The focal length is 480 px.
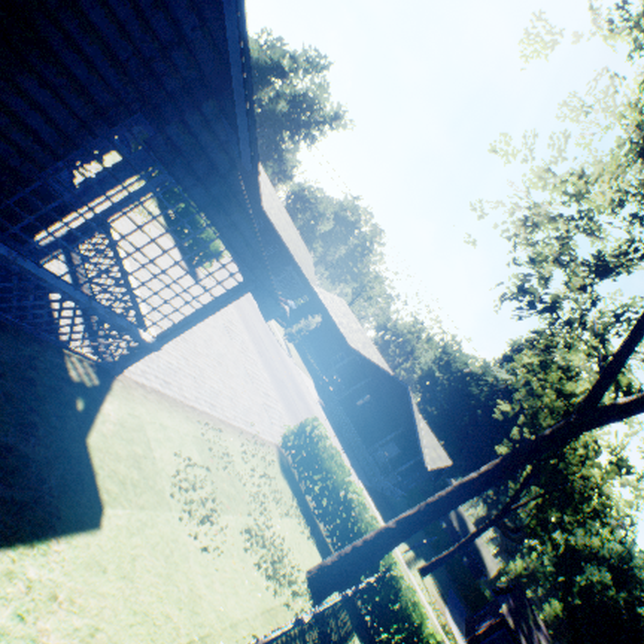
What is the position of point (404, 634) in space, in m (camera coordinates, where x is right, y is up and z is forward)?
(2.66, -9.97, 15.82)

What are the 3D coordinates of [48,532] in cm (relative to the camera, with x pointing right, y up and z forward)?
(-330, -253, 593)

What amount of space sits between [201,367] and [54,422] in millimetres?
8055

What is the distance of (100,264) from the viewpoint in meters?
11.1

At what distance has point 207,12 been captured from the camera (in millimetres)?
5160

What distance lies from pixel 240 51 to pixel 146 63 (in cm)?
111

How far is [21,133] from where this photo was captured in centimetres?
526

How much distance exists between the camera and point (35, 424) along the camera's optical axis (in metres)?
6.76

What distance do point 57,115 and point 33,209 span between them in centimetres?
187

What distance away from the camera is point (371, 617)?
15586 millimetres

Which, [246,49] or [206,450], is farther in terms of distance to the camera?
[206,450]

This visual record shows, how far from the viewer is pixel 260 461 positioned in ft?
50.1

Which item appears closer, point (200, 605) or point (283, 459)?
point (200, 605)

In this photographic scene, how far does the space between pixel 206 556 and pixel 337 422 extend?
3022 centimetres

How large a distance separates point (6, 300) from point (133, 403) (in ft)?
10.2

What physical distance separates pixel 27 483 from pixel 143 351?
382cm

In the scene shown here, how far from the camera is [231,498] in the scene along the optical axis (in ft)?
37.9

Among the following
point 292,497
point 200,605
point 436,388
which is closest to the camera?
point 200,605

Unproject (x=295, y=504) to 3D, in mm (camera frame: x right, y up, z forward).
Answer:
(-860, -6025, 16197)

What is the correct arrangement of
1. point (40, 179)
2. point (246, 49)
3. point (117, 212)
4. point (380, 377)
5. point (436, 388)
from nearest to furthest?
point (246, 49)
point (40, 179)
point (117, 212)
point (380, 377)
point (436, 388)

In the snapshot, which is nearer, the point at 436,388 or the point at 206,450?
the point at 206,450

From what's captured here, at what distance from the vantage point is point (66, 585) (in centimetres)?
576

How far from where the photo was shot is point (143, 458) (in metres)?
8.92
